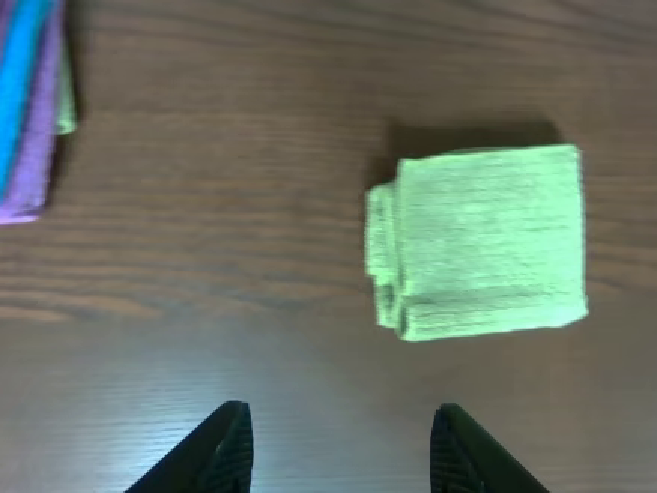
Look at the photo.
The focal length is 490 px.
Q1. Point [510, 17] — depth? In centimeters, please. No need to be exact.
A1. Around 38 cm

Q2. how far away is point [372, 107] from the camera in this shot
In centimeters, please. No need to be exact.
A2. Around 36 cm

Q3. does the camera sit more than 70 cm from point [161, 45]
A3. No

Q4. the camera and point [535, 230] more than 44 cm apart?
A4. No

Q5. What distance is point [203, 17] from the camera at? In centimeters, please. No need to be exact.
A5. Around 35 cm

